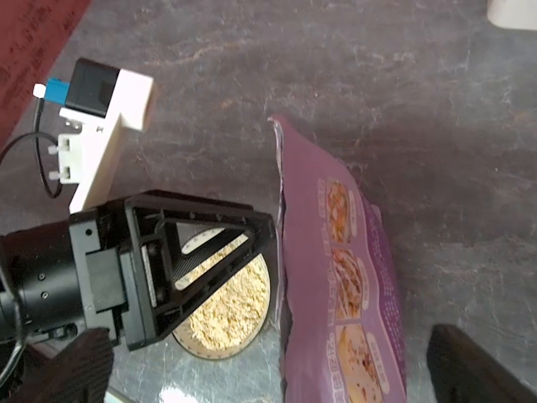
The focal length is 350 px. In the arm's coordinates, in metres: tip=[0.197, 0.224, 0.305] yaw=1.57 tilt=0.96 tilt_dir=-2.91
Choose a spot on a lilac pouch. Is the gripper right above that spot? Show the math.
Lilac pouch: at (343, 353)
Going straight down, the gripper lands at: (319, 343)
Error right in the picture ≈ 0.008 m
Error up in the picture ≈ -0.004 m
Picture right, in the arm's axes = (cos(yaw), sin(yaw)) = (cos(1.57), sin(1.57)) = (0.001, 1.000)
Picture up, in the arm's axes = (-sin(yaw), cos(yaw)) = (-1.000, 0.001)
Move = error right × picture right + error up × picture up = 0.008 × (0.001, 1.000) + (-0.004) × (-1.000, 0.001) = (0.004, 0.008) m
New position = tip + move = (0.197, 0.224) + (0.004, 0.008) = (0.201, 0.232) m
Distance to move = √(0.004² + 0.008²) = 0.009 m
Lined up (within 0.02 m)? 0.009 < 0.02, so yes
